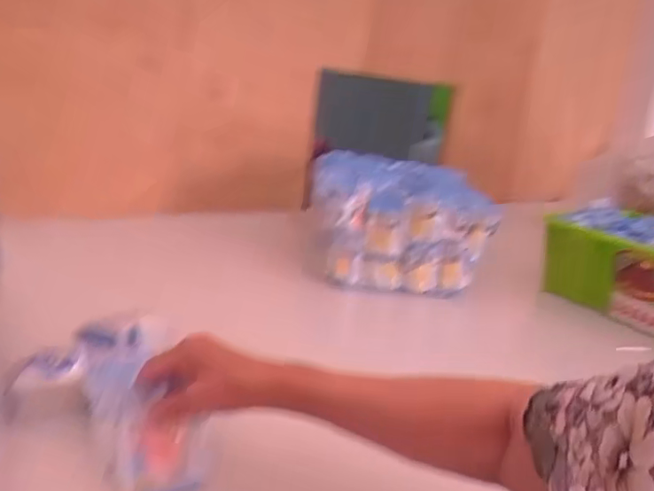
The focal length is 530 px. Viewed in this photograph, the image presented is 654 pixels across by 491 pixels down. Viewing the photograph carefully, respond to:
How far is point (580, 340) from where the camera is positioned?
115.3 centimetres

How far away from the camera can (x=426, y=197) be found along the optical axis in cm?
101.3

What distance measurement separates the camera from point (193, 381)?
46.8 cm

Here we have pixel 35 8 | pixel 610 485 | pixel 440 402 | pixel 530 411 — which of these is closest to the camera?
pixel 610 485

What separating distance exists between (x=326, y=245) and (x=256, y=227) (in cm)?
26.9

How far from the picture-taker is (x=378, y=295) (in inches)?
41.05

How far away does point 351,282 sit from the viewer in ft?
3.347

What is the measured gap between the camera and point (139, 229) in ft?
3.619

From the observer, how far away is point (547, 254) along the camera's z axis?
103.4 cm

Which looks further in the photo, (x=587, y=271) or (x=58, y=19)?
(x=58, y=19)

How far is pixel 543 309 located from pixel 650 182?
0.420m

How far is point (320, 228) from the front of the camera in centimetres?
101.1

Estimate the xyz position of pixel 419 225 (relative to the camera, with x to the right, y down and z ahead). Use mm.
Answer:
(168, -36, 966)

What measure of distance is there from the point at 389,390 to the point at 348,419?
4.3cm

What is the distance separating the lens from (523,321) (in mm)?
1138

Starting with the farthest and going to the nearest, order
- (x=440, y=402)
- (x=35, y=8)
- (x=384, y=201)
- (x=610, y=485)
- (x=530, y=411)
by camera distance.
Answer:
(x=35, y=8) > (x=384, y=201) > (x=440, y=402) > (x=530, y=411) > (x=610, y=485)

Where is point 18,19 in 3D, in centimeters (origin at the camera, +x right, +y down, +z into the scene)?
(-85.3, -62.3, 146.8)

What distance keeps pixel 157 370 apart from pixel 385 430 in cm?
20.4

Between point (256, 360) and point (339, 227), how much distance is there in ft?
1.819

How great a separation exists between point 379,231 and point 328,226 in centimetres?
10.4

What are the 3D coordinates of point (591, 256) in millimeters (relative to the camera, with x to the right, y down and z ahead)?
(504, 21, 1013)

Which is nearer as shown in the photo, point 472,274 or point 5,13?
point 472,274

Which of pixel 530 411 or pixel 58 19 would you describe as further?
pixel 58 19
